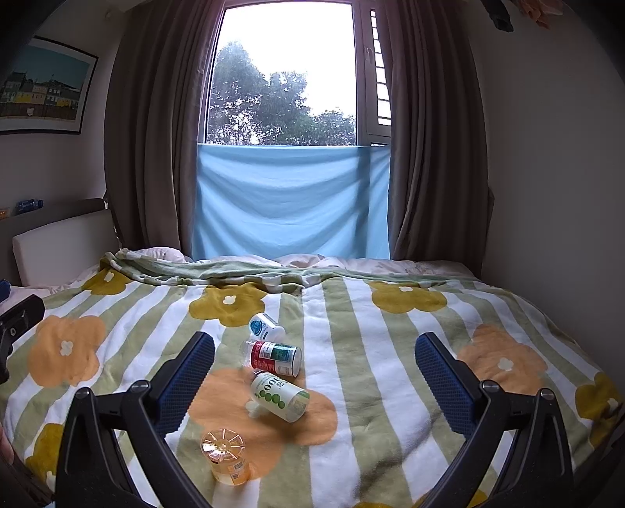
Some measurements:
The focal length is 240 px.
Operator: Which is further into the scene, the bed at pixel column 391, row 352 or the nearby green-labelled bottle at pixel column 280, row 396? Answer in a sentence.
Robot: Of the bed at pixel column 391, row 352 and the nearby green-labelled bottle at pixel column 280, row 396, the camera is farther from the bed.
Operator: Is the spot at pixel column 450, row 170 less than 180 cm from the camera? (yes/no)
Robot: Yes
Operator: In this picture, how far from the camera is the orange cup at pixel column 225, row 456? Give it in cm. Answer in a sentence.
Robot: The estimated depth of the orange cup at pixel column 225, row 456 from the camera is 21.0 cm.
Operator: i need the depth for the spot at pixel column 336, row 81
Give it in cm. Answer in a sentence.
Robot: The depth of the spot at pixel column 336, row 81 is 103.6 cm.
Operator: The spot at pixel column 347, row 76 farther than the spot at pixel column 122, row 308 by? Give it in cm. Answer in a sentence.
Robot: The difference in camera distance, the spot at pixel column 347, row 76 minus the spot at pixel column 122, row 308, is 46.4 cm.
